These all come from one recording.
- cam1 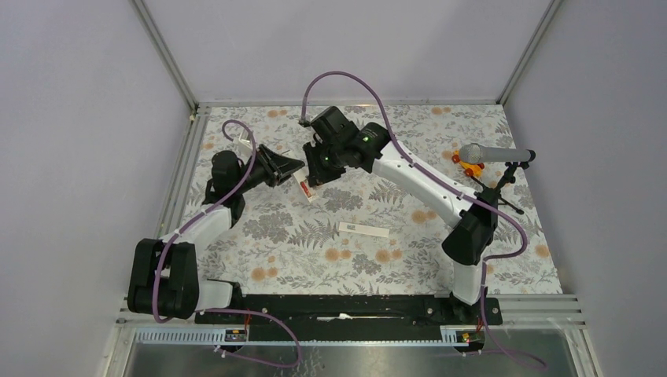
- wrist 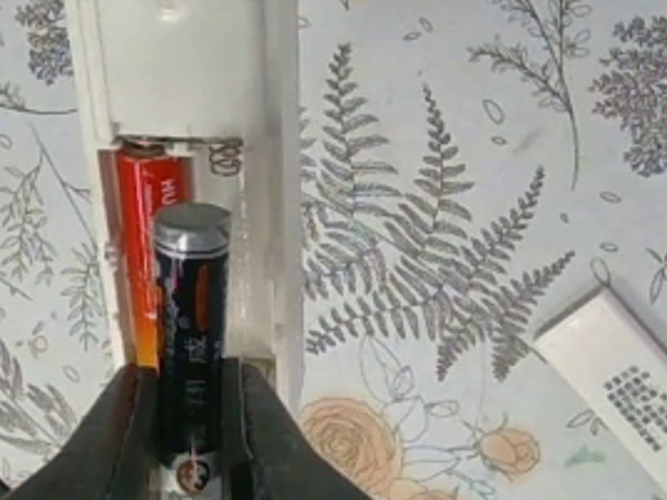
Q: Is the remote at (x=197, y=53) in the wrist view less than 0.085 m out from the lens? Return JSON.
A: {"answer": false}
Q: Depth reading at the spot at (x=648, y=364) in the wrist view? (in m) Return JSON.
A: {"answer_m": 0.347}
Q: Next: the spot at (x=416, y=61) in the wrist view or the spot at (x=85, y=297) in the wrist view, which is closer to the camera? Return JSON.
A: {"answer": "spot at (x=416, y=61) in the wrist view"}
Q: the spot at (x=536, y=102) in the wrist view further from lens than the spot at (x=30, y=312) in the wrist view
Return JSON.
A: {"answer": false}
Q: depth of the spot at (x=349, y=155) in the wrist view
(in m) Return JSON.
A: {"answer_m": 0.355}
